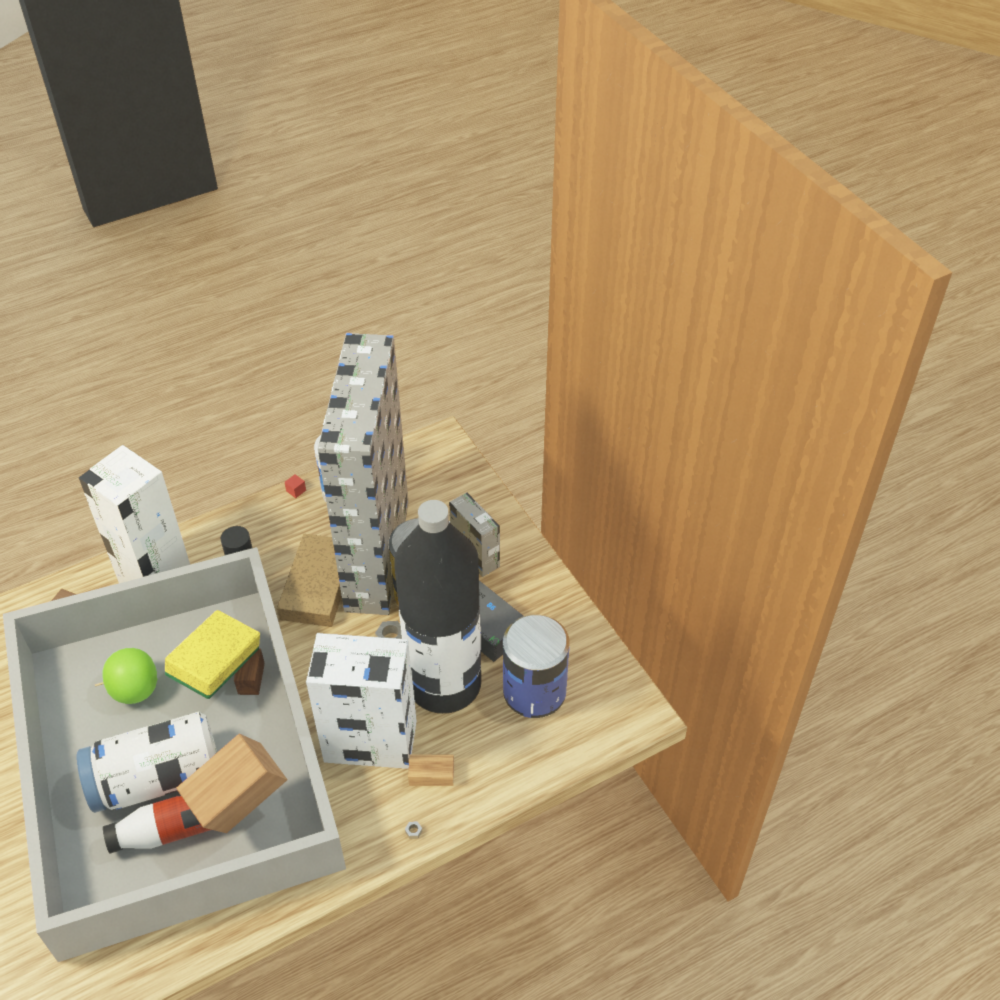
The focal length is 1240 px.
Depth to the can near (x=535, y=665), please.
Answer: approximately 1.36 m
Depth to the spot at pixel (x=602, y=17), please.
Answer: approximately 1.33 m
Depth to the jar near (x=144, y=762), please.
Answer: approximately 1.32 m
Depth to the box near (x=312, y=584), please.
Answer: approximately 1.54 m
